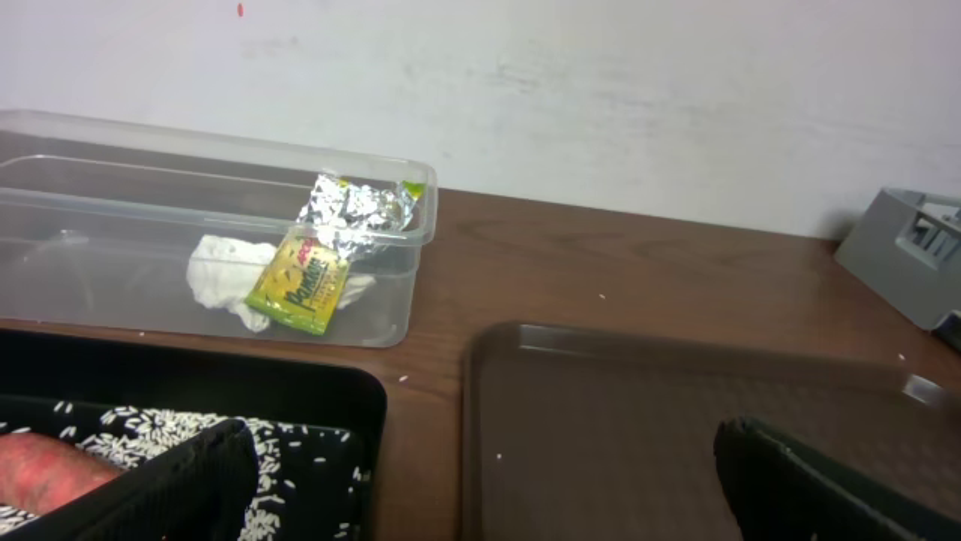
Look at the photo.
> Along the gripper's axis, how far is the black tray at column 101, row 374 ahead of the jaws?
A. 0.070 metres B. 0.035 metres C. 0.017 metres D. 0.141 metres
D. 0.141 metres
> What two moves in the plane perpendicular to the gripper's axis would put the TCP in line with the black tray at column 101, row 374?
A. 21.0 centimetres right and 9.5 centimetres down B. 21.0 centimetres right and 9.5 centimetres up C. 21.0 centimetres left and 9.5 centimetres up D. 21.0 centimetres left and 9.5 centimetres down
D. 21.0 centimetres left and 9.5 centimetres down
